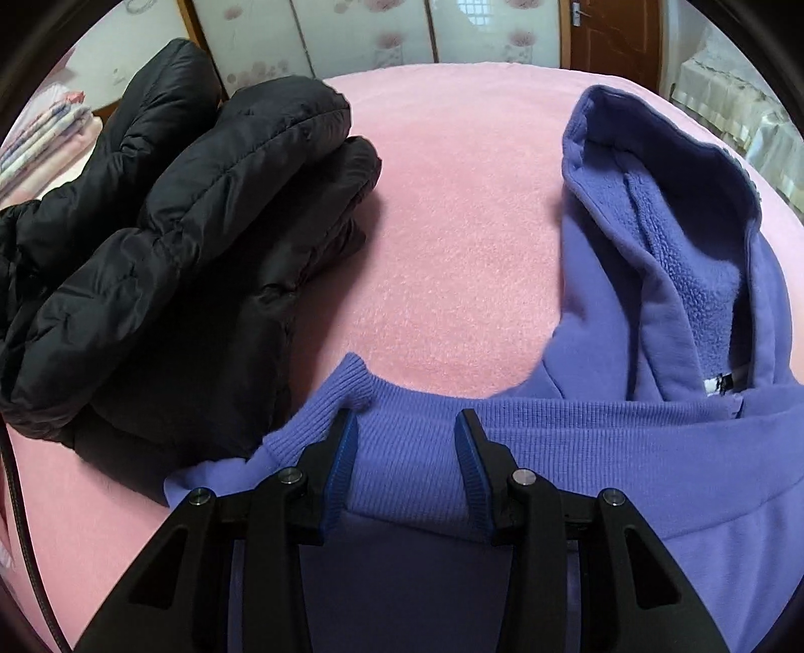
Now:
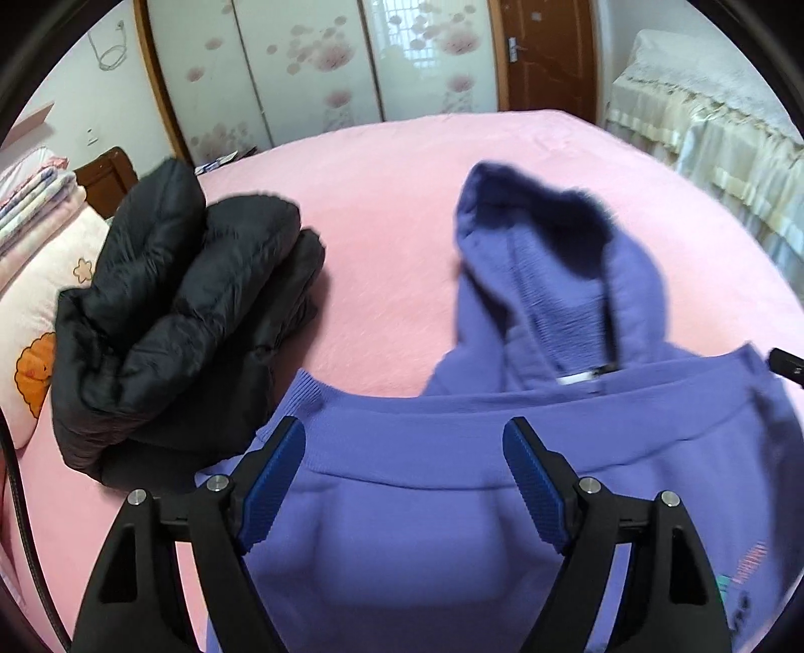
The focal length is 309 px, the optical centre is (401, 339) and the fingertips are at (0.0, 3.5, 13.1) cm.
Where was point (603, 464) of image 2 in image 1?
[736, 513]
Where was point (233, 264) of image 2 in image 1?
[236, 145]
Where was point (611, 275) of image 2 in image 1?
[754, 261]
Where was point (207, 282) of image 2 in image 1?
[187, 171]
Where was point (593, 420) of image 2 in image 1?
[732, 450]
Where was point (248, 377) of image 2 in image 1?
[246, 337]
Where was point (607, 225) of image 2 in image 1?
[753, 196]
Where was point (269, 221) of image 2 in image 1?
[305, 100]
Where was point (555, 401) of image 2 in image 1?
[697, 420]
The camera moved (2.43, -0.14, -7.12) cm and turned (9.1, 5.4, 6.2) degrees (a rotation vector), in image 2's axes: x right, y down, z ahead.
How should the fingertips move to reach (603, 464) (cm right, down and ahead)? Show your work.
In image 1: (736, 513)
Lens distortion: too large to triangulate
Depth ≈ 12.4 cm
Right of the camera ≈ 10.3 cm
Down from the camera ≈ 6.4 cm
From the fingertips = (right, down, depth) − fingertips = (10.3, 6.4, 12.4) − (0.0, 3.5, 13.1) = (10.3, 2.9, -0.7) cm
Between the fingers? no
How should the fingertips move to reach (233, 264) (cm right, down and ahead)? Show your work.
In image 1: (236, 145)
Lens distortion: too large to triangulate
Depth ≈ 16.6 cm
Right of the camera ≈ -10.3 cm
Down from the camera ≈ -4.6 cm
From the fingertips = (right, down, depth) − fingertips = (-10.3, -4.6, 16.6) − (0.0, 3.5, 13.1) = (-10.3, -8.1, 3.5) cm
Between the fingers? no
